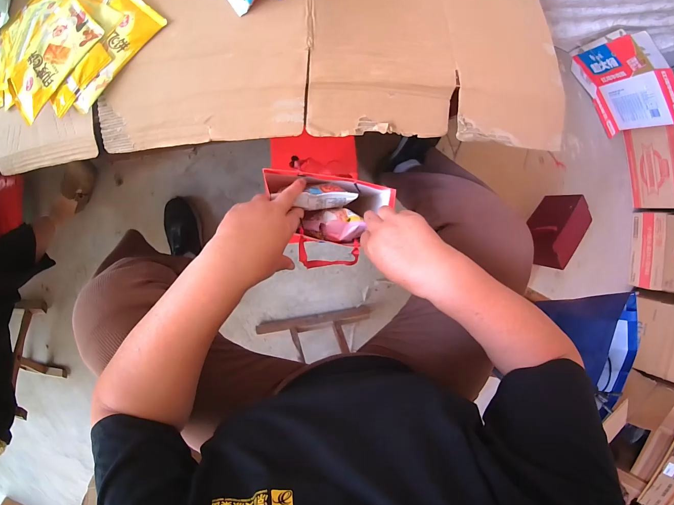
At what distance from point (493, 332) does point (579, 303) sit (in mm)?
352

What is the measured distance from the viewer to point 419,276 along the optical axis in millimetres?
345

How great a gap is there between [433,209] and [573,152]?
1.078m

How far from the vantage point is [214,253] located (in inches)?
11.97

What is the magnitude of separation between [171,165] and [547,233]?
1121mm

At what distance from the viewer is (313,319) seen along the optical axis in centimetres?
86.0

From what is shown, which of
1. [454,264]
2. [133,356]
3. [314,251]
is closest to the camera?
[133,356]

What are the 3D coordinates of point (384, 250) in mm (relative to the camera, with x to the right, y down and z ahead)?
(56, -2, 368)

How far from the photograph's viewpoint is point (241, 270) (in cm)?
30.9

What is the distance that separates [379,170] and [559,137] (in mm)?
460

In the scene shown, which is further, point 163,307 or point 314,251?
point 314,251

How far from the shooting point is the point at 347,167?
2.241 feet

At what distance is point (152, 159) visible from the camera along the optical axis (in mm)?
709

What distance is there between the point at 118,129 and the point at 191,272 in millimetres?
216

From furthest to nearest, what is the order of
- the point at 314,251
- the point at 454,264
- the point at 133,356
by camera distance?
the point at 314,251
the point at 454,264
the point at 133,356

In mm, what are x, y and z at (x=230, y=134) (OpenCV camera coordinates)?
(-136, -145, 360)

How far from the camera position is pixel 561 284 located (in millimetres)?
1089

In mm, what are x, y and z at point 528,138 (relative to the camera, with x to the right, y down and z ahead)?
(348, -199, 465)

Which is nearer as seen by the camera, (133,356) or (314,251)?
(133,356)

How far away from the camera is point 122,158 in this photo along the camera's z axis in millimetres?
691

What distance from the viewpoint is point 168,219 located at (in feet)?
2.385

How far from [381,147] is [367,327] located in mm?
509
